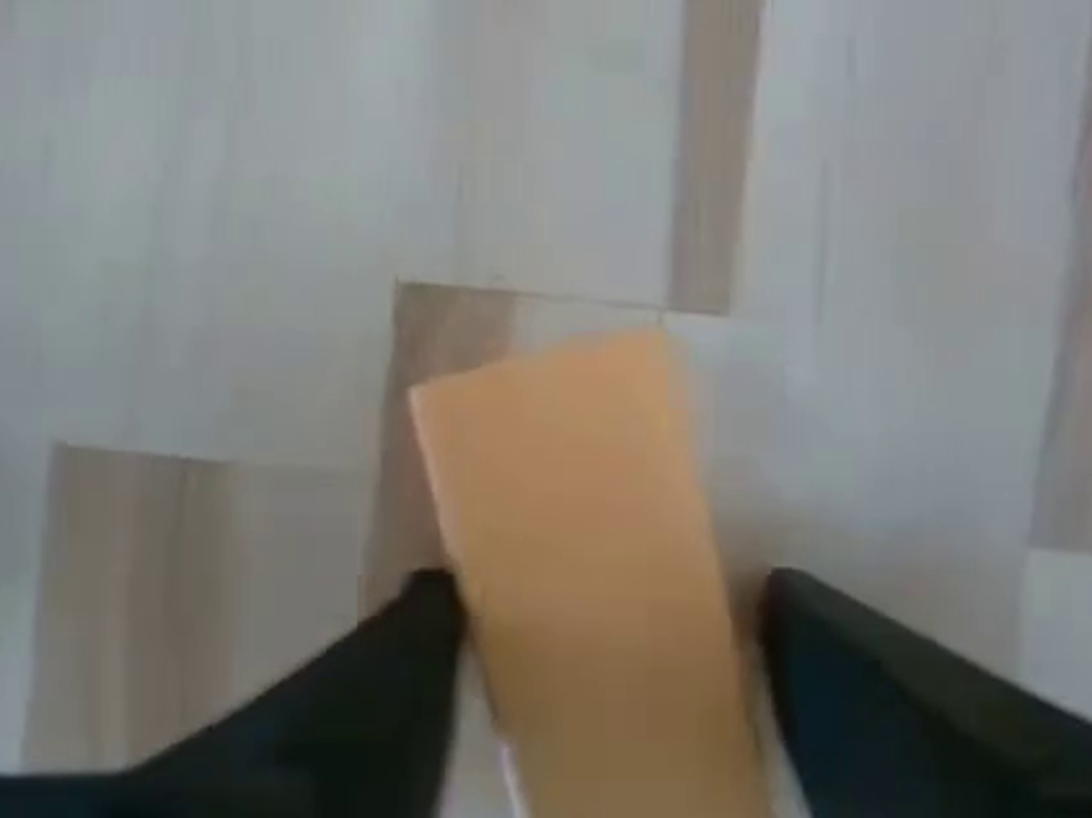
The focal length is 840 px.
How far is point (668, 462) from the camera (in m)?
0.089
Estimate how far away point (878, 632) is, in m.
0.084
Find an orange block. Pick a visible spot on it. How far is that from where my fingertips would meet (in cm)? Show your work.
Where the fingertips would meet: pixel (612, 610), depth ≈ 10.9 cm
Orange block: pixel (555, 431), depth ≈ 8.8 cm
Ahead = object depth - fingertip depth = 8.8 - 10.9 = -2.1 cm
Right of the fingertips ≈ -0.8 cm
Down from the fingertips ≈ -2.2 cm
Straight-line distance = sqrt(ahead^2 + right^2 + down^2) = sqrt((-2.1)^2 + (-0.8)^2 + (-2.2)^2) = 3.1 cm
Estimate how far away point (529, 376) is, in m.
0.088
